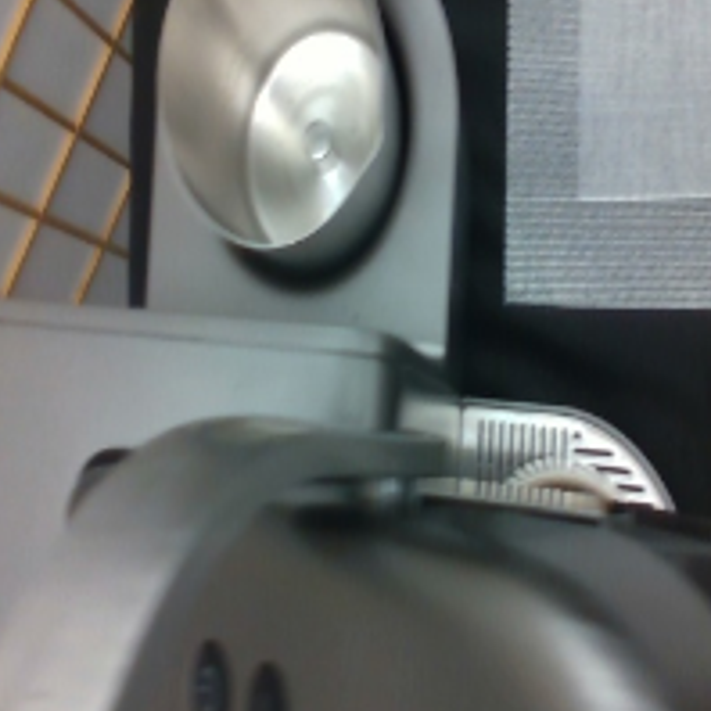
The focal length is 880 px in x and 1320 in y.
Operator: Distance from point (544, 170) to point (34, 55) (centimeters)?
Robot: About 49.6 cm apart.
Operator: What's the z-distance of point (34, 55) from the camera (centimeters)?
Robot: Roughly 79.6 cm.
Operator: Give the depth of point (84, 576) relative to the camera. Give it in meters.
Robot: Approximately 0.140 m.
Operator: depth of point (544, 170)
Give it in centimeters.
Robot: Maybe 51.1 cm.
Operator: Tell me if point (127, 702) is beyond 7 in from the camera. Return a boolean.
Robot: false
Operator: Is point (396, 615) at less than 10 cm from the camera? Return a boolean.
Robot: false
